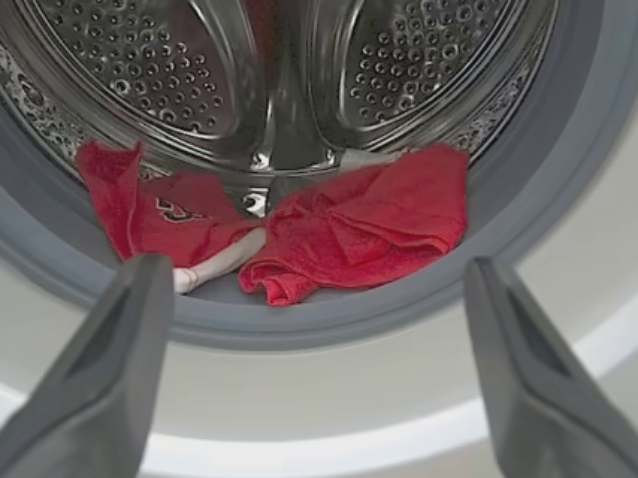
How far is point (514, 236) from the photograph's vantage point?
34.7 centimetres

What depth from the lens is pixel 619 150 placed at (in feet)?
1.068

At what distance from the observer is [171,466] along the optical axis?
0.408 m

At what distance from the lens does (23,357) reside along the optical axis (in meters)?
0.381

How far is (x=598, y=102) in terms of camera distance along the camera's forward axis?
0.310m

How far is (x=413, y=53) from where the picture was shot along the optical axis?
2.195 feet

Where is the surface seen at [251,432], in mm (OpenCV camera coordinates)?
(-37, 107, 409)

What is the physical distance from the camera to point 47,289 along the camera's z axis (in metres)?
0.362

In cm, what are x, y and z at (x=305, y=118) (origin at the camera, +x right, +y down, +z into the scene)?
(-1.3, -11.6, 69.8)

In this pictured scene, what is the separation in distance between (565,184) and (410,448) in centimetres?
17.3

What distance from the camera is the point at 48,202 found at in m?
0.352

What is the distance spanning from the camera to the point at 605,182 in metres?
0.335

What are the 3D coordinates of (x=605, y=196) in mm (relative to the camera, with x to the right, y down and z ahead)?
(134, -20, 339)

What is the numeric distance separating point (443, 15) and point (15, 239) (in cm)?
44.6
